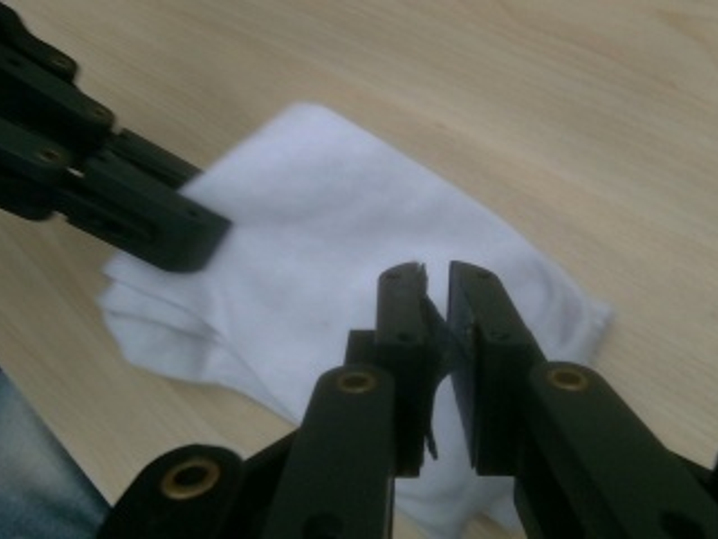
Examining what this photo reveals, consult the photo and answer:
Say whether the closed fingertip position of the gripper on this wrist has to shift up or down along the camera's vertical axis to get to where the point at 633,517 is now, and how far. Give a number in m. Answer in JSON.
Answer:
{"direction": "down", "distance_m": 0.017}

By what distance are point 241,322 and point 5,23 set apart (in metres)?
0.122

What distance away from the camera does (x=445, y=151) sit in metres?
0.181

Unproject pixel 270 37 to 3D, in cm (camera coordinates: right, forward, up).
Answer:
(-4.0, 22.6, 10.7)

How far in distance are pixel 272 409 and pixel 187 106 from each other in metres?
0.147

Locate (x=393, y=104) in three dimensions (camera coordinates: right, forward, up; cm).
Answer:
(1.4, 19.3, 6.6)

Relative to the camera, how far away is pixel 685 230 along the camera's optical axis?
0.145m

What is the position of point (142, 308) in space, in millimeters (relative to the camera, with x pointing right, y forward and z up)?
(-78, 182, -14)

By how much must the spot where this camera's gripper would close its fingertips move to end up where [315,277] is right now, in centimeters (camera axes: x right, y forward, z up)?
(-3.1, 5.8, 0.4)

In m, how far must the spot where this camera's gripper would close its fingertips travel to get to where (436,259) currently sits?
0.016

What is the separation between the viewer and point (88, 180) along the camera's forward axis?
0.504ft

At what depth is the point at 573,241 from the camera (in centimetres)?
15.6

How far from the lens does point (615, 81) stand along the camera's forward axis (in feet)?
0.536

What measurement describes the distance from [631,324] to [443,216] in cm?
7.1

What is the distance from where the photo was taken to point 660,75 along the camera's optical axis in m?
0.158

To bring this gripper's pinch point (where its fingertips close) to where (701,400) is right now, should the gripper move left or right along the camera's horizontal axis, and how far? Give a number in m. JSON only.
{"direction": "right", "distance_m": 0.082}

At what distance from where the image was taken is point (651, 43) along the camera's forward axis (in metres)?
0.162

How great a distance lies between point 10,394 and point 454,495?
0.957 ft

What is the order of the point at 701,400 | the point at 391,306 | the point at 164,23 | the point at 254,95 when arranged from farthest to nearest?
the point at 164,23 > the point at 254,95 > the point at 701,400 > the point at 391,306

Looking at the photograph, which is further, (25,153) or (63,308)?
(63,308)

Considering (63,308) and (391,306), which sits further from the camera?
(63,308)

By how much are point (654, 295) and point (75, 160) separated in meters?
0.183

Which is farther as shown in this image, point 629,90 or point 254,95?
point 254,95

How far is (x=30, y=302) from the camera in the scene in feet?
0.784

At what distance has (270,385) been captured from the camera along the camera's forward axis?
0.172 metres

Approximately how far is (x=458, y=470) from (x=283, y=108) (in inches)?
6.29

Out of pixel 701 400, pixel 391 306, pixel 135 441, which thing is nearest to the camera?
pixel 391 306
